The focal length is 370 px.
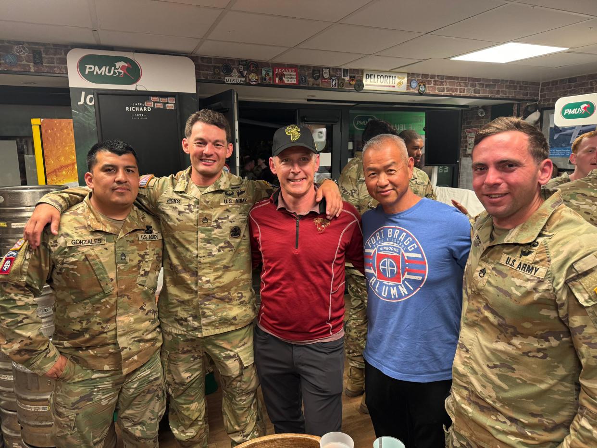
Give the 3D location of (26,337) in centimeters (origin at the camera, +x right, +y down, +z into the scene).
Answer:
(-121, 51, 164)

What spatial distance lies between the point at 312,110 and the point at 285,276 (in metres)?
4.86

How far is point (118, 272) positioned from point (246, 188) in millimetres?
806

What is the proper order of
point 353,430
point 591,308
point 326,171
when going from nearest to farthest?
1. point 591,308
2. point 353,430
3. point 326,171

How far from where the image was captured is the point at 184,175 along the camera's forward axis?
2.11 meters

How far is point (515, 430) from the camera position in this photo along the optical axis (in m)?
1.16

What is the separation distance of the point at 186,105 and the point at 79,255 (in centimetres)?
293

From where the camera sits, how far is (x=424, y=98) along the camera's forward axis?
621cm

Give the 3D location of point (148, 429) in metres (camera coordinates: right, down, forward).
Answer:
(-0.78, 1.07, 1.92)

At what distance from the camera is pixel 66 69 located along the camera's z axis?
3926mm

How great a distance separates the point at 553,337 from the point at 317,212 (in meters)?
1.09

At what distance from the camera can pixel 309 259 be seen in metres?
1.80

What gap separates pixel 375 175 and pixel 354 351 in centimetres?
188

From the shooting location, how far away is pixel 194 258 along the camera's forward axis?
1.99 meters

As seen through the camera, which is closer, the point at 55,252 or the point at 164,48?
the point at 55,252

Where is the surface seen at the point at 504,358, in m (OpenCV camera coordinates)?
(0.66, 0.43, 1.18)

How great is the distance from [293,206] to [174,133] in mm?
2926

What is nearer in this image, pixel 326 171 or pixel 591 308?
pixel 591 308

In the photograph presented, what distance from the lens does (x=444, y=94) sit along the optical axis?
600 centimetres

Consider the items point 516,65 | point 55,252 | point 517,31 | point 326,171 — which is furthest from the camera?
point 326,171

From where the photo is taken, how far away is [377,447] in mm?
1008

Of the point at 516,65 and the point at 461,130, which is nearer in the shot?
the point at 516,65

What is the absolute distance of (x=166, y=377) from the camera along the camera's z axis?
6.82 ft
